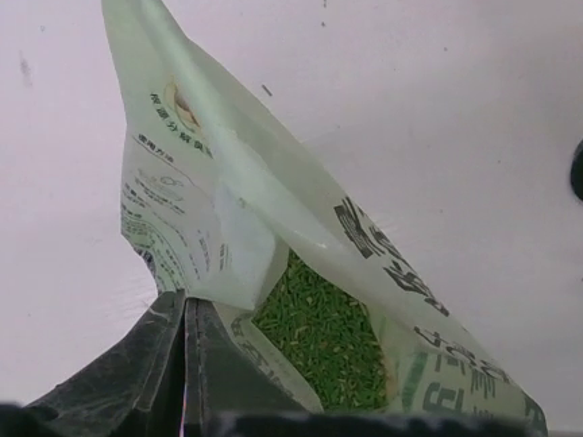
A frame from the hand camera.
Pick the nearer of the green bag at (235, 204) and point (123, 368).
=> point (123, 368)
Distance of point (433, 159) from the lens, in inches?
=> 15.7
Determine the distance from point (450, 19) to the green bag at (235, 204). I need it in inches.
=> 12.7
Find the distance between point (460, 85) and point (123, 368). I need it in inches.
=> 14.3
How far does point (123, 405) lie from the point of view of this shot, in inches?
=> 3.0
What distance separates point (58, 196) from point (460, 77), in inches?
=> 11.7
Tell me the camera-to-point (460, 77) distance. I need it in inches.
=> 16.1
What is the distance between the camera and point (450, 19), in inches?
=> 16.5
